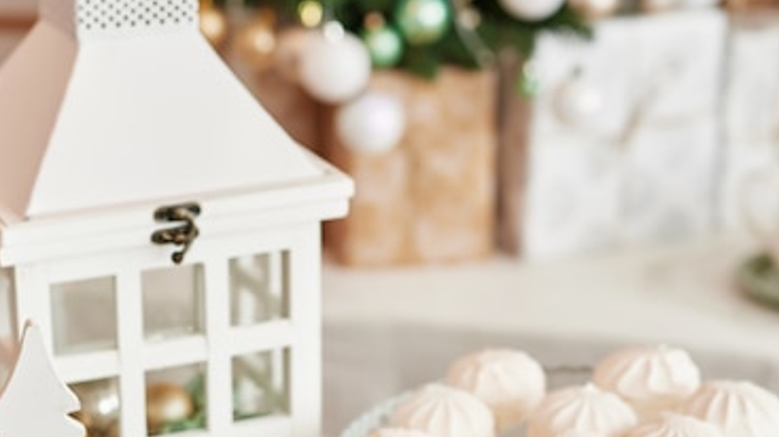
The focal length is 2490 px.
Looking at this photo, is the surface at (60, 200) or the gift box at (612, 134) farther from where the picture was taken? The gift box at (612, 134)
What's the distance to the surface at (71, 166) from the camera position? A rough figure will do. 133 cm
How far away from the viewer does the surface at (690, 266) sit? A rough figure will do. 256 cm
What's the z-distance of the surface at (468, 421) from the camera? A rough figure will do. 140 cm
distance the surface at (690, 266) and the gift box at (612, 134)
A rough figure will do. 16 cm
